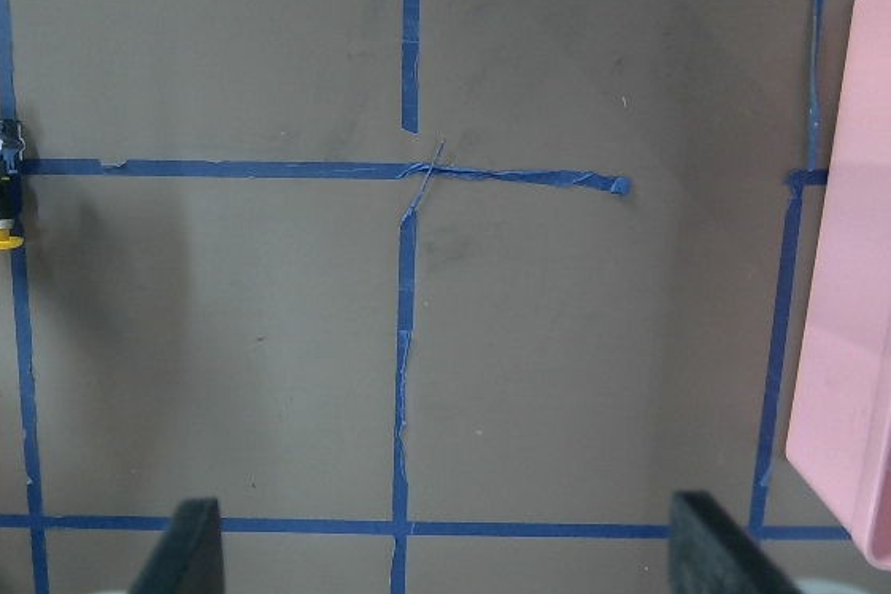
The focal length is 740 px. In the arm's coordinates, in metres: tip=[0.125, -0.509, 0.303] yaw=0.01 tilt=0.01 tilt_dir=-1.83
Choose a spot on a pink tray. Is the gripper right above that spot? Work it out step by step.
Pink tray: at (839, 434)
Where the gripper would land: (410, 285)
Gap right in the picture ≈ 0.238 m
Gap up in the picture ≈ -0.081 m
Picture right, in the arm's axes = (cos(yaw), sin(yaw)) = (cos(0.01), sin(0.01)) = (1.000, 0.010)
Picture up, in the arm's axes = (-sin(yaw), cos(yaw)) = (-0.010, 1.000)
Move = gap right × picture right + gap up × picture up = 0.238 × (1.000, 0.010) + (-0.081) × (-0.010, 1.000) = (0.239, -0.079) m
Goal = tip + move = (0.125, -0.509) + (0.239, -0.079) = (0.364, -0.588) m
Length of the move = √(0.239² + (-0.079)²) = 0.252 m
Lined up (within 0.02 m)? 0.252 ≥ 0.02, so no
